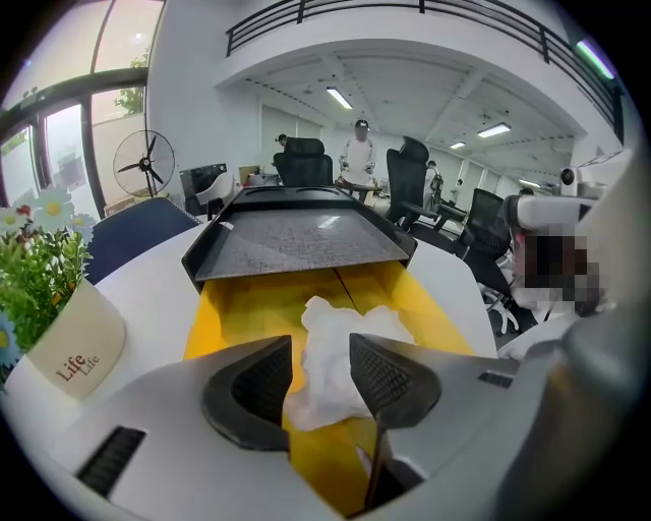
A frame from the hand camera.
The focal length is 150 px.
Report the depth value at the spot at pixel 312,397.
The camera is 0.09 m from the spot at pixel 312,397.
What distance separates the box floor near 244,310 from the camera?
Estimated at 0.15 m.
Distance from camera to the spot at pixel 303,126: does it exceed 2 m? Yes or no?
yes
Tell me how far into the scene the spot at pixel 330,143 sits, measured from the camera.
Somewhere near 4.65 m.
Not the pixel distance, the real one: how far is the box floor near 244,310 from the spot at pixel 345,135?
About 6.08 m apart.
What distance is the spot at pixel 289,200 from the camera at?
Its depth is about 0.22 m.
